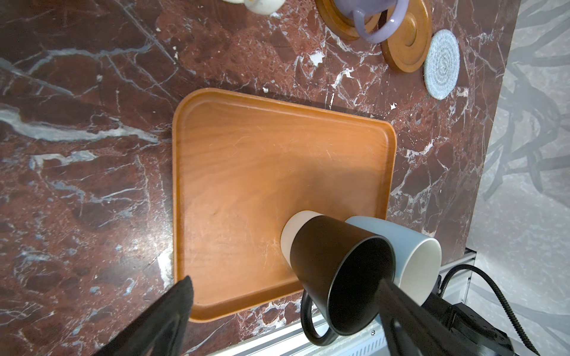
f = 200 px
**Question:** Let me know how far beyond point column 318, row 299 point column 253, row 68 sits along the viewing direction.
A) 0.037m
B) 0.022m
C) 0.013m
**Answer:** A

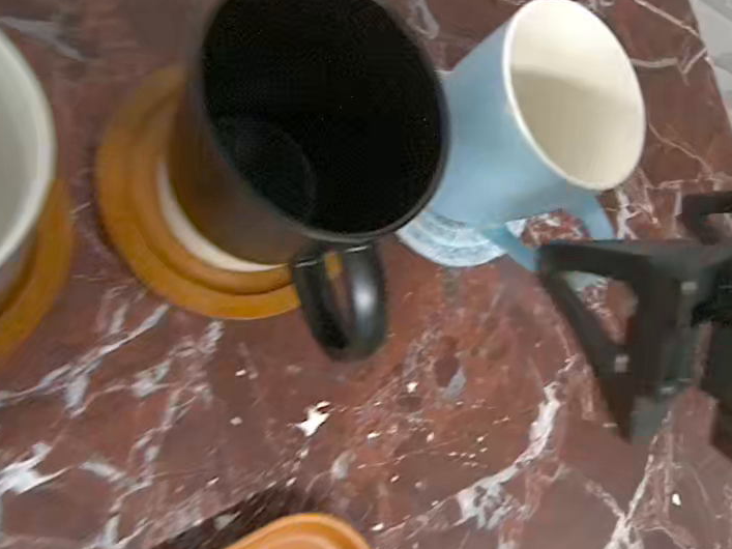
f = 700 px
**Question:** Let me know how far beyond point column 683, row 254 point column 344, row 62 sits along the viewing direction.
A) 0.032m
B) 0.051m
C) 0.083m
D) 0.134m
**Answer:** C

